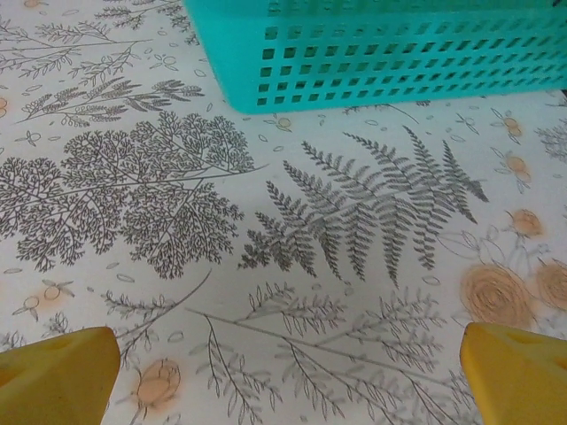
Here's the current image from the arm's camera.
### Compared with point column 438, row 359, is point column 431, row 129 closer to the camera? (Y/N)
N.

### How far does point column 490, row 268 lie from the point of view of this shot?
About 19.3 centimetres.

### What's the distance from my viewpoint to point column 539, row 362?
About 6.8 centimetres.

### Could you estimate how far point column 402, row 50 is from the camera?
About 18.7 centimetres.

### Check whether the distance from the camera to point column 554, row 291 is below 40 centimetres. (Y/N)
Y.

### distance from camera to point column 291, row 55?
About 17.3 centimetres.

